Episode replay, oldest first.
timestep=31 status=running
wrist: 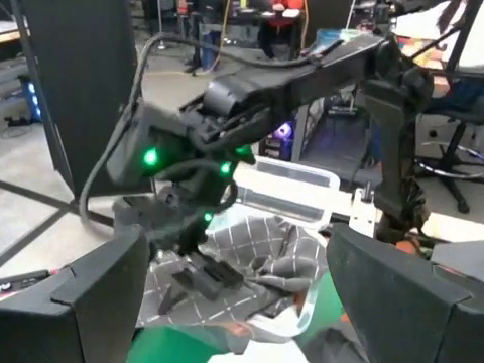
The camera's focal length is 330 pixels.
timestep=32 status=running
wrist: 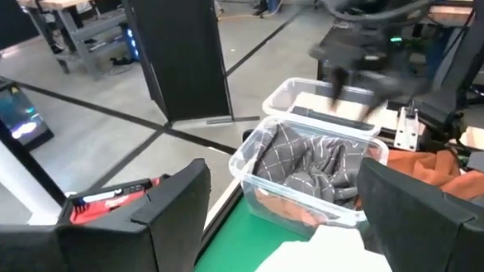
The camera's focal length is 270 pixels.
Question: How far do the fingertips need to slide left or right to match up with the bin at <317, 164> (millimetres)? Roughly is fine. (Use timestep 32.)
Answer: Close to 103 millimeters to the right.

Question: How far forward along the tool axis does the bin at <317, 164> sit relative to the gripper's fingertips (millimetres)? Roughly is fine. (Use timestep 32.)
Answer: Looks like 370 millimeters.

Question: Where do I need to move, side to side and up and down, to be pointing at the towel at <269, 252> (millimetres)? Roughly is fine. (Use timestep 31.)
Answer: I'd say 91 millimeters to the right and 230 millimeters down.

